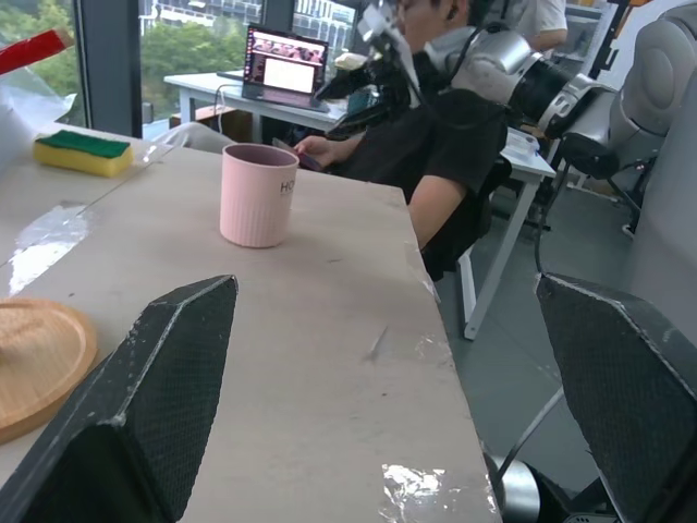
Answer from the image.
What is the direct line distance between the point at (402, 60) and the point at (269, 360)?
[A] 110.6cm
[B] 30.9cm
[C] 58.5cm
B
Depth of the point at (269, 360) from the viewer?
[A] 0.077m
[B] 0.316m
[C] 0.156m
B
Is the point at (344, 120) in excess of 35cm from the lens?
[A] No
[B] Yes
B
